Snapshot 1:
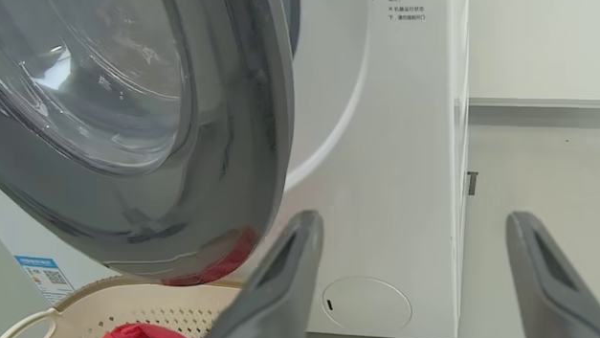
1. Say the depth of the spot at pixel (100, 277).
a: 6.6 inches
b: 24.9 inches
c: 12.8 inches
b: 24.9 inches
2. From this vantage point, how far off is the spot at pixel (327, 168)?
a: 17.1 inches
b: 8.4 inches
a: 17.1 inches
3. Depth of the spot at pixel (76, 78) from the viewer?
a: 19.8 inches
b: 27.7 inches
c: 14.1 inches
a: 19.8 inches
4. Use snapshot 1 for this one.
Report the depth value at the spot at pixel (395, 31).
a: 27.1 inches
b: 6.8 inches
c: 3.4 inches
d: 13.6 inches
d: 13.6 inches
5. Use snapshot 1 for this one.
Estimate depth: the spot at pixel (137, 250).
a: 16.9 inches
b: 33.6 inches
a: 16.9 inches
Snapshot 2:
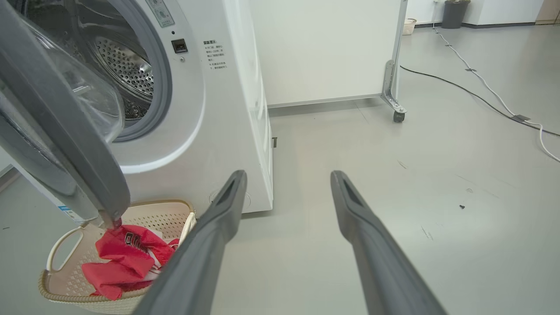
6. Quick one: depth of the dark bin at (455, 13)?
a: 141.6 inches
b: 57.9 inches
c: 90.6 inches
c: 90.6 inches
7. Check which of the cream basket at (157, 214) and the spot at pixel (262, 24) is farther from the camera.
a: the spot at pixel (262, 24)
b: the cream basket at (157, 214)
a: the spot at pixel (262, 24)
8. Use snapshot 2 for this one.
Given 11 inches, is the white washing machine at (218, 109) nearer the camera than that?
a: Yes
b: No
b: No
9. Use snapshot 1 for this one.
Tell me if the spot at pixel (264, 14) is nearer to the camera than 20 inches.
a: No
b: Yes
b: Yes
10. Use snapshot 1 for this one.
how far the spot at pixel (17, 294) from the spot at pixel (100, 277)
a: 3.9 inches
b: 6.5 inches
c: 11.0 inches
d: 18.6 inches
c: 11.0 inches
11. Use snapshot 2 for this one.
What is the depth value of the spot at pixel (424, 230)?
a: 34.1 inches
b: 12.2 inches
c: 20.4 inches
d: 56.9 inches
c: 20.4 inches
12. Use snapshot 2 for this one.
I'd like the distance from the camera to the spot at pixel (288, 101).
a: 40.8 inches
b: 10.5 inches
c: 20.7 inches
a: 40.8 inches
